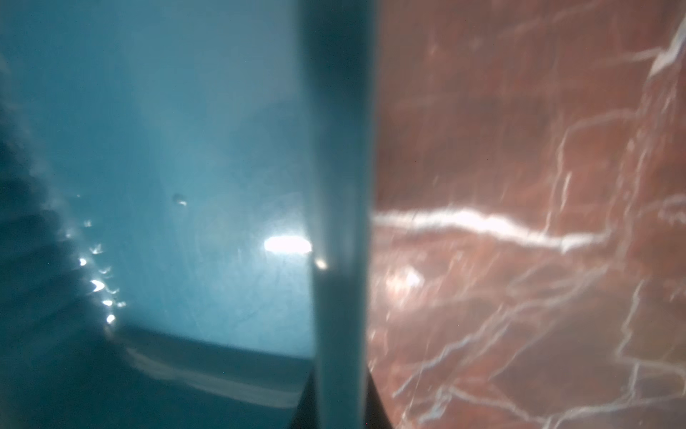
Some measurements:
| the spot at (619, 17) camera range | 10.3 cm |
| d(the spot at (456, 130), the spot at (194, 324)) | 16.8 cm |
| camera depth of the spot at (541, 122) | 11.7 cm |
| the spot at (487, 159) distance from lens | 12.4 cm |
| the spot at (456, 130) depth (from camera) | 12.1 cm |
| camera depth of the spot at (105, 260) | 12.6 cm |
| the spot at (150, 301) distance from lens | 13.2 cm |
